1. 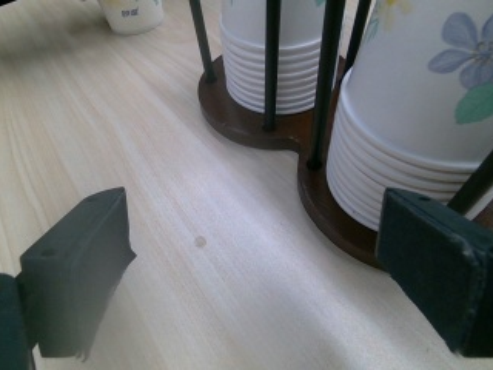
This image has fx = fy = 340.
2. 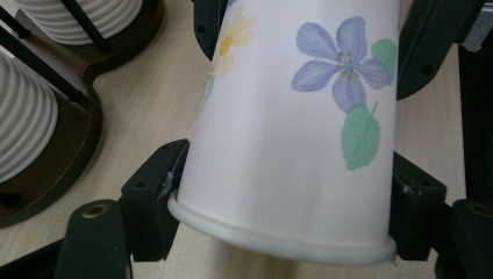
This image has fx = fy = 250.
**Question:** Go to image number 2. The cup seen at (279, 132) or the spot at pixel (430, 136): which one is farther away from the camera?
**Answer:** spot at pixel (430, 136)

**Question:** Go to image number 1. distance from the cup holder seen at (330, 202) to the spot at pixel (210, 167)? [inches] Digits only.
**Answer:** 2.9

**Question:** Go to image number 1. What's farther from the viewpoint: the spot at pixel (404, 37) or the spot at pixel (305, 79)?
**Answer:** spot at pixel (305, 79)

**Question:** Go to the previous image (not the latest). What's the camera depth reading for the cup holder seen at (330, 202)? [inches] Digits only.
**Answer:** 6.7

